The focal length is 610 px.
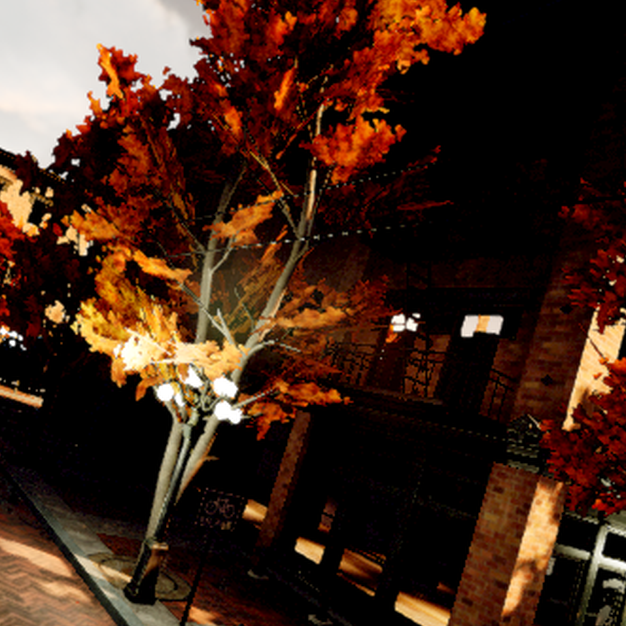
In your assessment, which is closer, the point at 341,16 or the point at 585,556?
the point at 341,16

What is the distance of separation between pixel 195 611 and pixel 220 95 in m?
8.00

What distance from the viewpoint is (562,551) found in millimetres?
9815

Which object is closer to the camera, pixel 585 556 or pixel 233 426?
pixel 585 556

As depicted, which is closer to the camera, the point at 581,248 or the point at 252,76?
the point at 252,76

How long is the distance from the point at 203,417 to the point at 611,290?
5.51 m

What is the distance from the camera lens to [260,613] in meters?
9.58

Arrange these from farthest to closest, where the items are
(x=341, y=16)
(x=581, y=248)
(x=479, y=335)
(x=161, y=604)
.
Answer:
(x=479, y=335)
(x=581, y=248)
(x=341, y=16)
(x=161, y=604)

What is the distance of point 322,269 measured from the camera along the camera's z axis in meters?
15.3

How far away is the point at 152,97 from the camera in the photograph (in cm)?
1496

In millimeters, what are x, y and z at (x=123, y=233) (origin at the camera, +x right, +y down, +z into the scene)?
(-3227, -1320, 9914)

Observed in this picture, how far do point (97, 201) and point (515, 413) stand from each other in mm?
7526

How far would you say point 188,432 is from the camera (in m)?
8.57

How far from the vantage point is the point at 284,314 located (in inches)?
311

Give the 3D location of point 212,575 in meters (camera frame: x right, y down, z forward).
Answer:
(-1.92, 4.92, 10.80)

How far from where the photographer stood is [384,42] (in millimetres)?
7487

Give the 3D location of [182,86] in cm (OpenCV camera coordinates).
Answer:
(-229, -381, 1033)

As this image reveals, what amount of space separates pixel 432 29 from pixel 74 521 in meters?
10.4

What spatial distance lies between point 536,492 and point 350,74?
6253 millimetres

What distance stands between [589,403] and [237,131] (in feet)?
22.4

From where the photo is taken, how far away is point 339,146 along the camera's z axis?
8.49 metres

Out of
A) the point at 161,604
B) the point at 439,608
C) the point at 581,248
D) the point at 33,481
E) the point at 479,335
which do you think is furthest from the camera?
the point at 479,335

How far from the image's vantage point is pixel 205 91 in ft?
34.2
